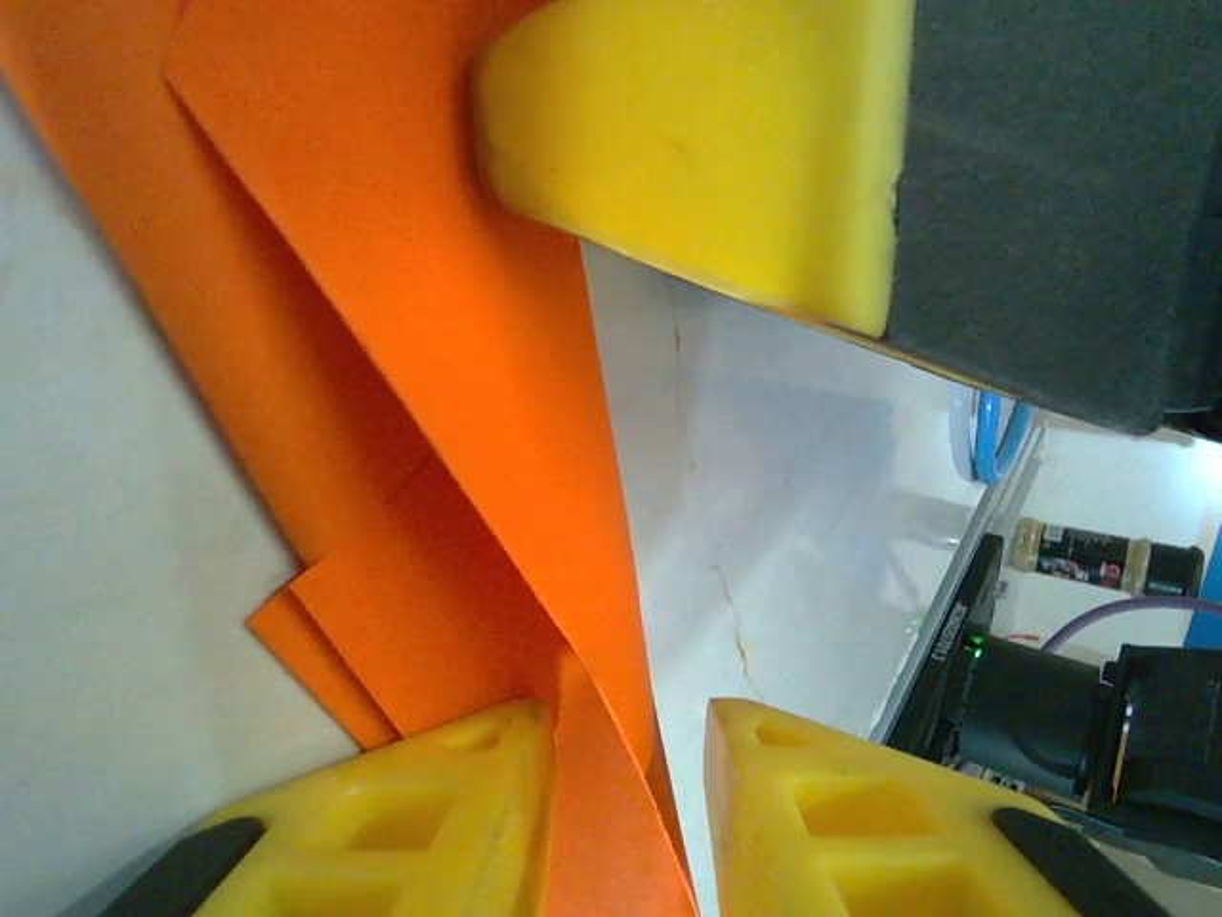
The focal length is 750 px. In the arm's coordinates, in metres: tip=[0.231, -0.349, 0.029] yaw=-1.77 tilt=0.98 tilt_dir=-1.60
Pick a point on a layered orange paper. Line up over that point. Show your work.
Layered orange paper: pixel (384, 335)
Spot straight below the gripper: (592, 723)
Error right in the image ≈ -0.020 m
Error up in the image ≈ 0.051 m
Image right, in the arm's axes = (cos(yaw), sin(yaw)) = (cos(-1.77), sin(-1.77)) = (-0.198, -0.980)
Image up, in the arm's axes = (-sin(yaw), cos(yaw)) = (0.980, -0.198)
Move = error right × image right + error up × image up = -0.020 × (-0.198, -0.980) + 0.051 × (0.980, -0.198) = (0.054, 0.010) m
Target = tip + move = (0.231, -0.349) + (0.054, 0.010) = (0.285, -0.339) m
Length of the move = √(0.054² + 0.010²) = 0.055 m
Lined up before moving (within 0.02 m)? 0.055 ≥ 0.02, so no
